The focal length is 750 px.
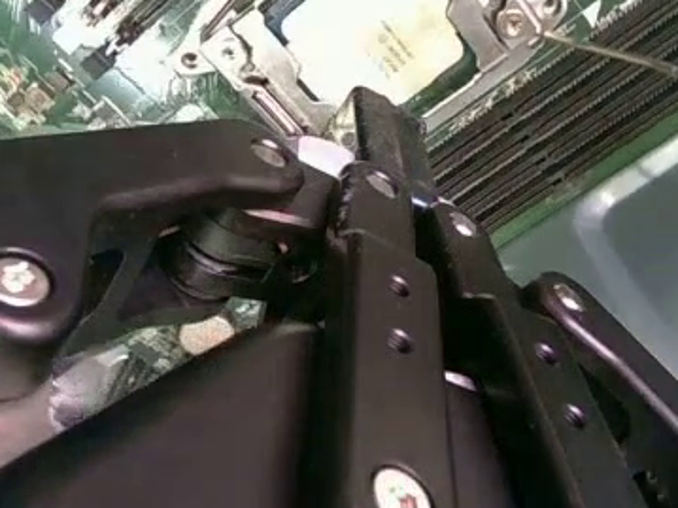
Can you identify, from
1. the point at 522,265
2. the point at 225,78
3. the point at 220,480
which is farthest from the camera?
the point at 522,265

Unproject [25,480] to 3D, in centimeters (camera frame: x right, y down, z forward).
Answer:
(-2.4, 1.7, 5.9)

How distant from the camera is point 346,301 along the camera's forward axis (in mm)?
87

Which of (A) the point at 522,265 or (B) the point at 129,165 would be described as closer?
(B) the point at 129,165

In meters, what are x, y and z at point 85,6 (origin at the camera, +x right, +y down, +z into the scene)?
(-0.073, -0.071, 0.206)

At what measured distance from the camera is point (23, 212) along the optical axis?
77 millimetres

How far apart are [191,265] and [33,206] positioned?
3.3 centimetres

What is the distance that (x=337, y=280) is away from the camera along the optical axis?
0.309 ft

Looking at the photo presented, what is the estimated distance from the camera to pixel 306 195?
0.119 m

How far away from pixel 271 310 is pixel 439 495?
52mm

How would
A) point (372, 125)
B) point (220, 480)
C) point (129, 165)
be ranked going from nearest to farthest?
point (220, 480)
point (129, 165)
point (372, 125)

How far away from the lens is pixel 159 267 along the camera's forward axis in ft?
0.359

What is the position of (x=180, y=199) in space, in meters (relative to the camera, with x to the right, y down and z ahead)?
(-0.020, -0.007, 0.095)

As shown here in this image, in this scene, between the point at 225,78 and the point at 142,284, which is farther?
the point at 225,78

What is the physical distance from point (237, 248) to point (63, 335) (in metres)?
0.042

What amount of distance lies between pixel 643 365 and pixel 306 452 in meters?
0.063

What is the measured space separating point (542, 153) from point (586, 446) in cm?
17.6

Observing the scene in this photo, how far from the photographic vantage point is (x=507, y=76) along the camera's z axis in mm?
232

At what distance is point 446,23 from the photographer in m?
0.215

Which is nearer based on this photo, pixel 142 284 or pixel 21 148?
pixel 21 148

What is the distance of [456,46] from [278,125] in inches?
2.36

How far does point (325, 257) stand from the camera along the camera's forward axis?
10.4 centimetres

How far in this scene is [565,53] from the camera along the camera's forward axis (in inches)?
9.05
